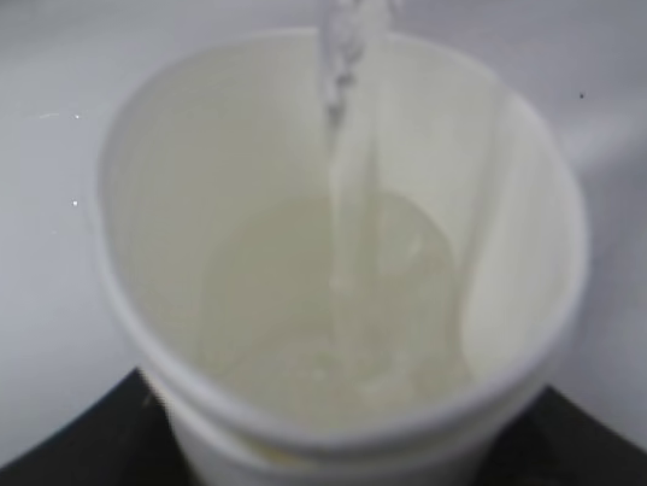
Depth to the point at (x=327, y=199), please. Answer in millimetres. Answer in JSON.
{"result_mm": 129}

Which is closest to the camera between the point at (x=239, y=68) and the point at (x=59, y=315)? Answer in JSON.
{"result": "point at (x=239, y=68)"}

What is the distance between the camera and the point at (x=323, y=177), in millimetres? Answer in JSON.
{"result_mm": 125}

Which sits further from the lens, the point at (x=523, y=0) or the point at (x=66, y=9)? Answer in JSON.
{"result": "point at (x=66, y=9)"}

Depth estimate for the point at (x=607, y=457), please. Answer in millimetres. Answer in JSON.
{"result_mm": 72}

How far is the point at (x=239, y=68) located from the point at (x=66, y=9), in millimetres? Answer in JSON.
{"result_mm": 302}

